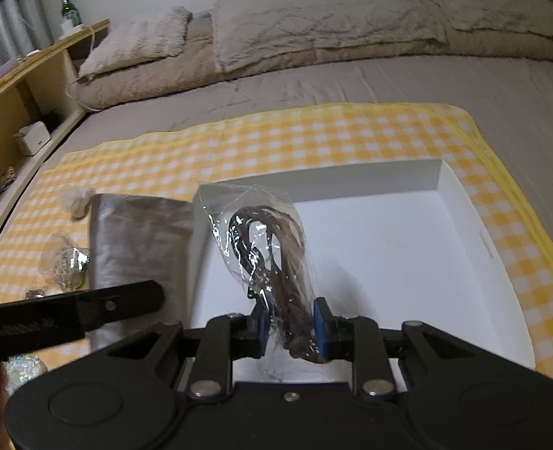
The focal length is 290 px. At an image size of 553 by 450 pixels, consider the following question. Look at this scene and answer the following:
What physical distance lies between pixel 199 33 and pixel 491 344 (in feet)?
3.524

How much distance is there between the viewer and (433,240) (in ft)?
0.993

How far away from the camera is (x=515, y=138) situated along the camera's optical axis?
39.5cm

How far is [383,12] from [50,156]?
1.093 m

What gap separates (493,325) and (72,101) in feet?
4.144

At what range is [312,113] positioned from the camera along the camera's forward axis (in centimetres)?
53.6

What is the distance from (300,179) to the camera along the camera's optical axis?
0.363m

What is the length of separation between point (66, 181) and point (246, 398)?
72.7 cm

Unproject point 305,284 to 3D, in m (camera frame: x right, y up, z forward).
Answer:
(0.013, -0.028, 0.135)

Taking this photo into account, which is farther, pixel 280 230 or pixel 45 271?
pixel 45 271

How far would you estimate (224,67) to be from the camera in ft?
2.471

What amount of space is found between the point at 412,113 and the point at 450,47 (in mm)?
478

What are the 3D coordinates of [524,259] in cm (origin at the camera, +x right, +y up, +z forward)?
(28.9, -3.9, 25.2)

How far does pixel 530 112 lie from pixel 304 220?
593mm

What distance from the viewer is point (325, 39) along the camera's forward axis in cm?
71.4

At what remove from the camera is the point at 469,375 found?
0.050 m

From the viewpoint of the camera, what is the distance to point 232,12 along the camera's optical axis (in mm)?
767

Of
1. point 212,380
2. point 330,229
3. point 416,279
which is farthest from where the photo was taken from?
point 330,229

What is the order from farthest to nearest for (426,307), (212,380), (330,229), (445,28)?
(445,28) → (330,229) → (426,307) → (212,380)

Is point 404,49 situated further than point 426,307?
Yes

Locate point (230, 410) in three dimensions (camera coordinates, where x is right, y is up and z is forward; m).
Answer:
(-0.010, -0.037, 0.050)

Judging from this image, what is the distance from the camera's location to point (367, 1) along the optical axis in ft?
2.247

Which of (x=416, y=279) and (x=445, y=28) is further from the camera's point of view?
(x=445, y=28)
